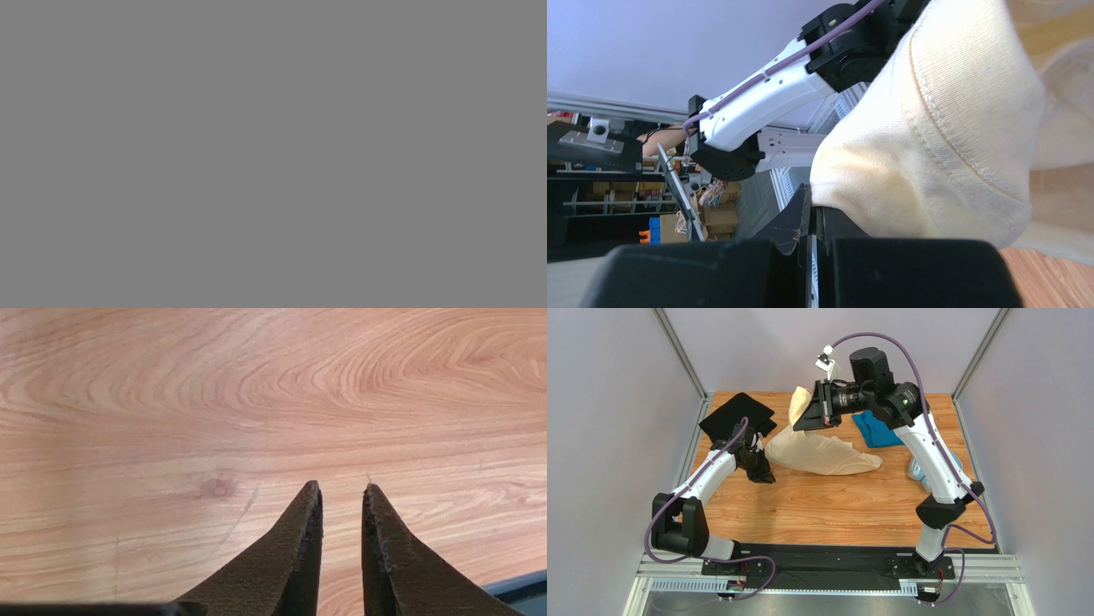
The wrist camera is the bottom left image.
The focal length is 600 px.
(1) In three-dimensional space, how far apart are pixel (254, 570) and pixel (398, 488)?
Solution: Approximately 21.1 centimeters.
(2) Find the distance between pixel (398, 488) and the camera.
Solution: Approximately 29.5 centimeters.
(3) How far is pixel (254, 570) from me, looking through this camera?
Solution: Approximately 9.4 centimeters.
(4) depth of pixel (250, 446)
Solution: Approximately 24.8 centimeters.
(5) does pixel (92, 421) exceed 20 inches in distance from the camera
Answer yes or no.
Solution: No.
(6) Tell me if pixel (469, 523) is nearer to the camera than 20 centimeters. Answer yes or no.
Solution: No.
